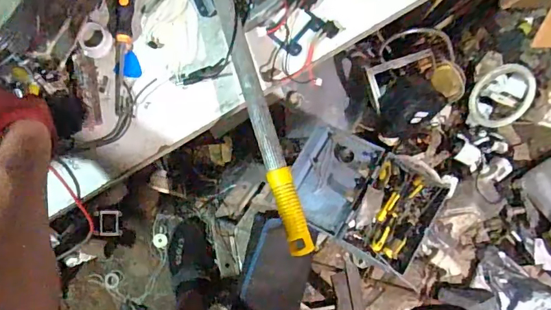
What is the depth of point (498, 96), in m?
1.197
